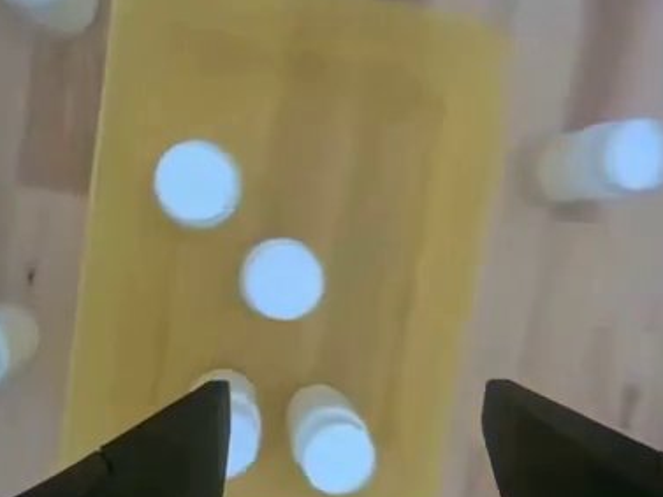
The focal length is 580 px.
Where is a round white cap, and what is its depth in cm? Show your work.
Position in the image: (280, 276)
Opposite edges: (241, 280), (322, 280)
Span in the image = 322 - 241 = 81 px
Actual span ≈ 3.7 cm
Distance = focal length · actual span / span in the image = 580 · 3.7 / 81 = 26.5 cm
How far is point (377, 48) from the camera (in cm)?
32.7
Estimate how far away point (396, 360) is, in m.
0.348
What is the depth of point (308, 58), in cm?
32.3
